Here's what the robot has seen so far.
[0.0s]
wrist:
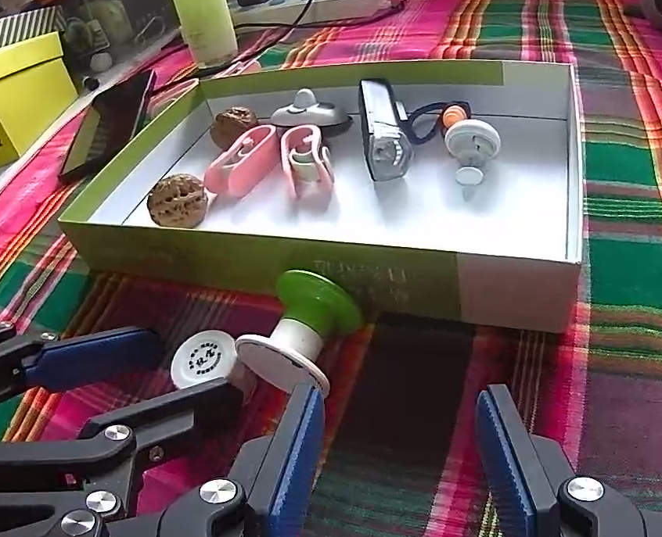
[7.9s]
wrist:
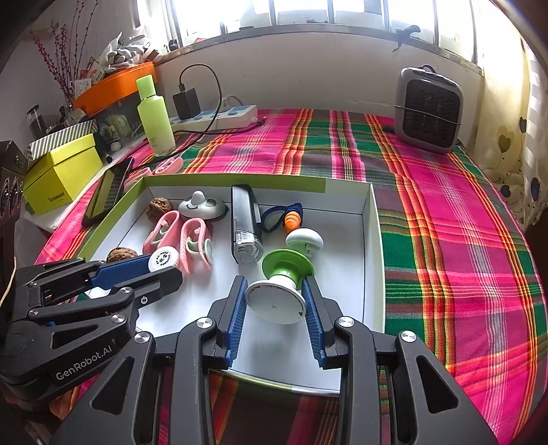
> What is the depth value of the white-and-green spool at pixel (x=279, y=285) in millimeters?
99
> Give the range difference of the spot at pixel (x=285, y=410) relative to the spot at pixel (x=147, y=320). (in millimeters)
-42
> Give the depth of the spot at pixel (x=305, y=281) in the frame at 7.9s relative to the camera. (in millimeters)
113
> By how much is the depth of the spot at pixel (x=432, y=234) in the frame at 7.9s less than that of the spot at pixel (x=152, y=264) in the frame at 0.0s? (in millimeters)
62
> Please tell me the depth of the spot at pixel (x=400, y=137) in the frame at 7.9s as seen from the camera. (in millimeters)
275
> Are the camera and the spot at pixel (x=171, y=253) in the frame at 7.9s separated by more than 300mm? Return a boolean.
false
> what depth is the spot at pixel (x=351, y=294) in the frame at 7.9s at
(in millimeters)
129
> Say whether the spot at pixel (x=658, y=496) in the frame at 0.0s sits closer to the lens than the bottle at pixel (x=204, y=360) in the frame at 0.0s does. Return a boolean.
true
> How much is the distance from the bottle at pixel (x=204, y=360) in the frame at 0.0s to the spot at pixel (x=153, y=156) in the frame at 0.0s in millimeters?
171
